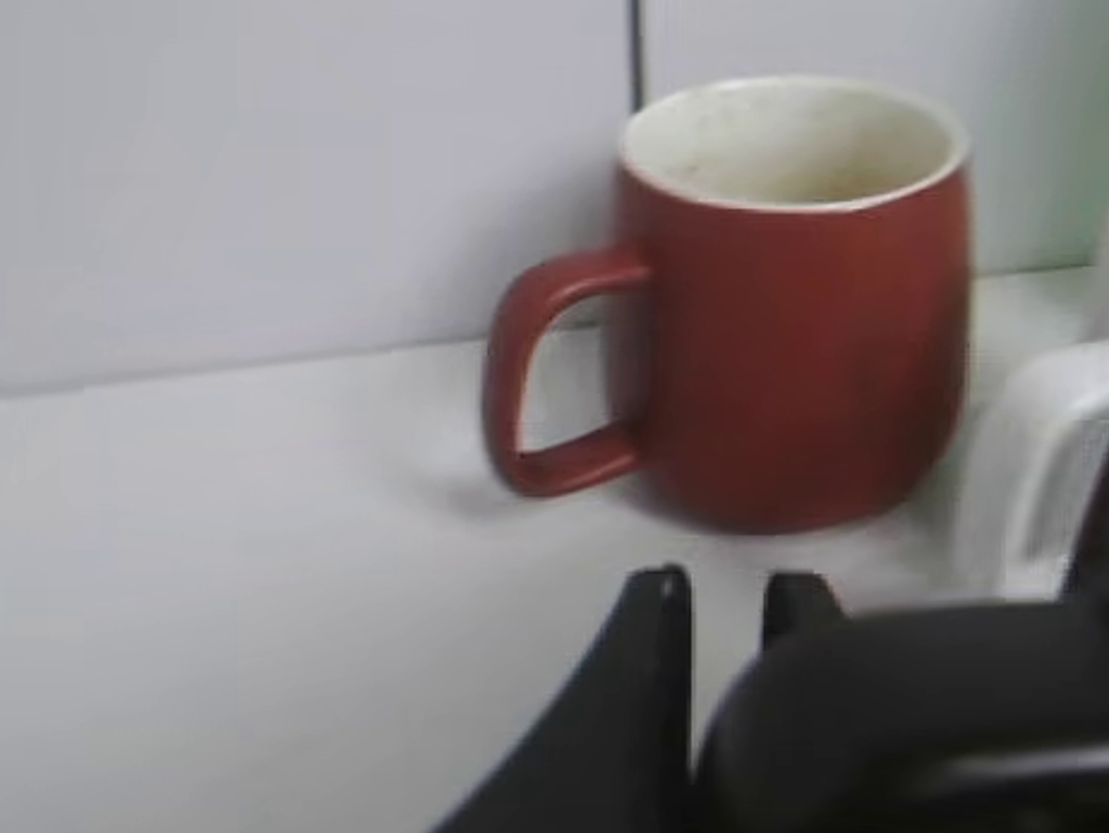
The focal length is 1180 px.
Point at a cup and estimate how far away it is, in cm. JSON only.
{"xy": [786, 262], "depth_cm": 23.4}
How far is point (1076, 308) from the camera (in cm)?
36.6
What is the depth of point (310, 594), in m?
0.26
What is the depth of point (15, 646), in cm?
24.6
